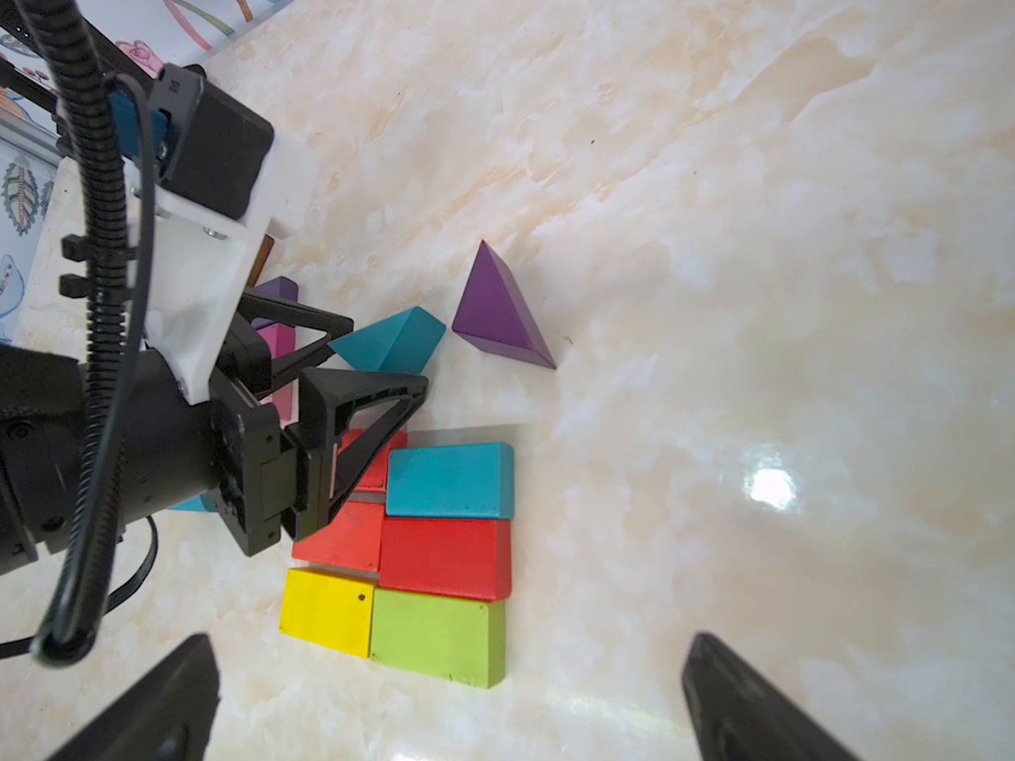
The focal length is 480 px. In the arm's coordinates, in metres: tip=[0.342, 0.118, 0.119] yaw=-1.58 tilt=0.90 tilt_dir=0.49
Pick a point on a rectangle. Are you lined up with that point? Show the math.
Rectangle: pixel (438, 557)
Spot straight below the gripper: (598, 612)
Error right in the picture ≈ -0.064 m
Error up in the picture ≈ 0.018 m
Picture right, in the arm's axes = (cos(yaw), sin(yaw)) = (cos(-1.58), sin(-1.58)) = (-0.009, -1.000)
Picture up, in the arm's axes = (-sin(yaw), cos(yaw)) = (1.000, -0.009)
Move = error right · picture right + error up · picture up = -0.064 · (-0.009, -1.000) + 0.018 · (1.000, -0.009) = (0.019, 0.064) m
Target = tip + move = (0.342, 0.118) + (0.019, 0.064) = (0.361, 0.182) m
Length of the move = √(0.019² + 0.064²) = 0.067 m
Lined up (within 0.02 m)? 0.067 ≥ 0.02, so no
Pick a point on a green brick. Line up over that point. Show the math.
Green brick: pixel (443, 637)
Spot straight below the gripper: (598, 612)
Error right in the picture ≈ -0.062 m
Error up in the picture ≈ -0.012 m
Picture right, in the arm's axes = (cos(yaw), sin(yaw)) = (cos(-1.58), sin(-1.58)) = (-0.009, -1.000)
Picture up, in the arm's axes = (-sin(yaw), cos(yaw)) = (1.000, -0.009)
Move = error right · picture right + error up · picture up = -0.062 · (-0.009, -1.000) + (-0.012) · (1.000, -0.009) = (-0.011, 0.062) m
Target = tip + move = (0.342, 0.118) + (-0.011, 0.062) = (0.331, 0.180) m
Length of the move = √((-0.011)² + 0.062²) = 0.063 m
Lined up to begin with (within 0.02 m)? 0.063 ≥ 0.02, so no
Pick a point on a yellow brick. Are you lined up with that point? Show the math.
Yellow brick: pixel (329, 604)
Spot straight below the gripper: (598, 612)
Error right in the picture ≈ -0.128 m
Error up in the picture ≈ -0.003 m
Picture right, in the arm's axes = (cos(yaw), sin(yaw)) = (cos(-1.58), sin(-1.58)) = (-0.009, -1.000)
Picture up, in the arm's axes = (-sin(yaw), cos(yaw)) = (1.000, -0.009)
Move = error right · picture right + error up · picture up = -0.128 · (-0.009, -1.000) + (-0.003) · (1.000, -0.009) = (-0.002, 0.128) m
Target = tip + move = (0.342, 0.118) + (-0.002, 0.128) = (0.340, 0.246) m
Length of the move = √((-0.002)² + 0.128²) = 0.128 m
Lined up (within 0.02 m)? 0.128 ≥ 0.02, so no
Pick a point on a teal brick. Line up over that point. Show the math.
Teal brick: pixel (447, 482)
Spot straight below the gripper: (598, 612)
Error right in the picture ≈ -0.059 m
Error up in the picture ≈ 0.048 m
Picture right, in the arm's axes = (cos(yaw), sin(yaw)) = (cos(-1.58), sin(-1.58)) = (-0.009, -1.000)
Picture up, in the arm's axes = (-sin(yaw), cos(yaw)) = (1.000, -0.009)
Move = error right · picture right + error up · picture up = -0.059 · (-0.009, -1.000) + 0.048 · (1.000, -0.009) = (0.049, 0.059) m
Target = tip + move = (0.342, 0.118) + (0.049, 0.059) = (0.391, 0.177) m
Length of the move = √(0.049² + 0.059²) = 0.077 m
Lined up to begin with (within 0.02 m)? 0.077 ≥ 0.02, so no
